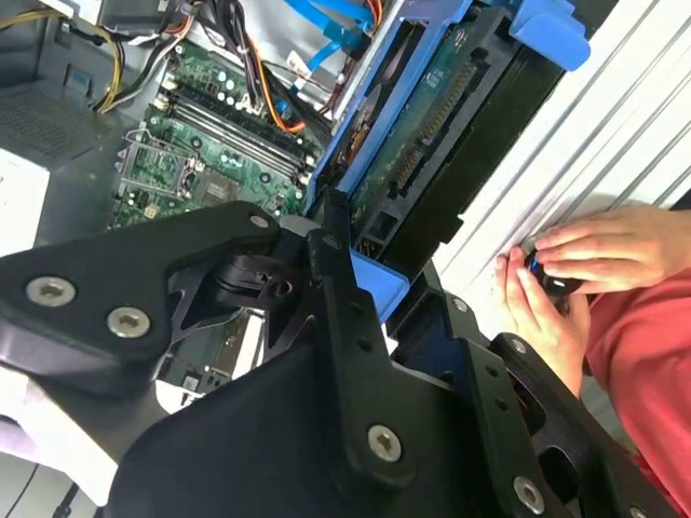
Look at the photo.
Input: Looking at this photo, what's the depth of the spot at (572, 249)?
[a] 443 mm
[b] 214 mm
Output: a
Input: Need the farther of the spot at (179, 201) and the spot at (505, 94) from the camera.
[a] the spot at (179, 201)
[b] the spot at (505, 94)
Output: a
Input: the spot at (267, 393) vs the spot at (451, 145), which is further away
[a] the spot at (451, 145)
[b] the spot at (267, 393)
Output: a
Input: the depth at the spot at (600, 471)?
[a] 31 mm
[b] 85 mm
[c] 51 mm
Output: b
